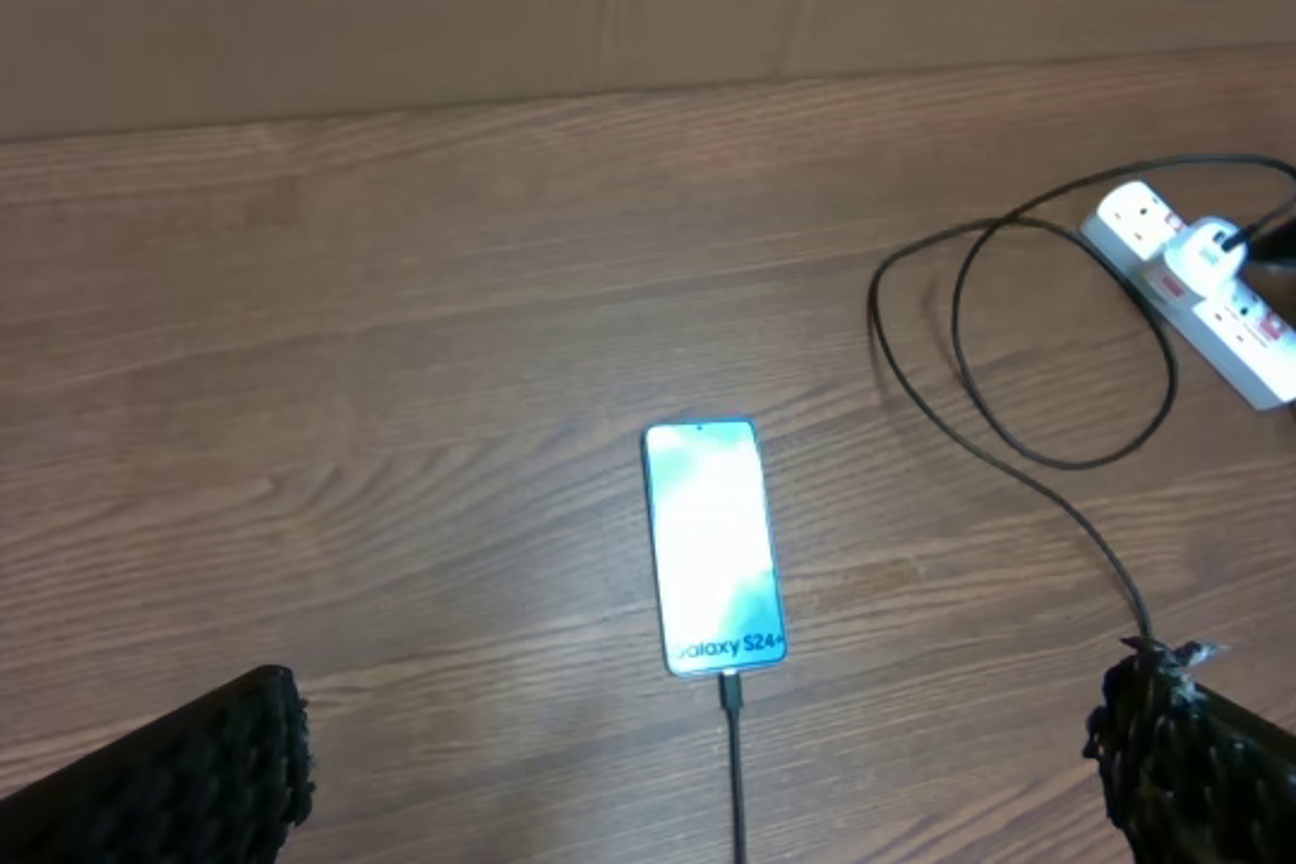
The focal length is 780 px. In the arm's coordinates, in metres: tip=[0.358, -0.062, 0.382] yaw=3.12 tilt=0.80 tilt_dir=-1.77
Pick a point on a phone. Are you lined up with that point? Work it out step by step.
Phone: pixel (714, 548)
Spot straight below the gripper: (554, 695)
Error right in the picture: about 0.093 m
Error up in the picture: about 0.090 m
Picture right, in the arm's axes = (cos(yaw), sin(yaw)) = (cos(3.12), sin(3.12)) = (-1.000, 0.022)
Picture up, in the arm's axes = (-sin(yaw), cos(yaw)) = (-0.022, -1.000)
Move = error right * picture right + error up * picture up = 0.093 * (-1.000, 0.022) + 0.090 * (-0.022, -1.000) = (-0.095, -0.088) m
Goal = tip + move = (0.358, -0.062) + (-0.095, -0.088) = (0.263, -0.150) m
Distance to move = sqrt((-0.095)^2 + (-0.088)^2) = 0.129 m
Lined up (within 0.02 m)? 0.129 >= 0.02, so no
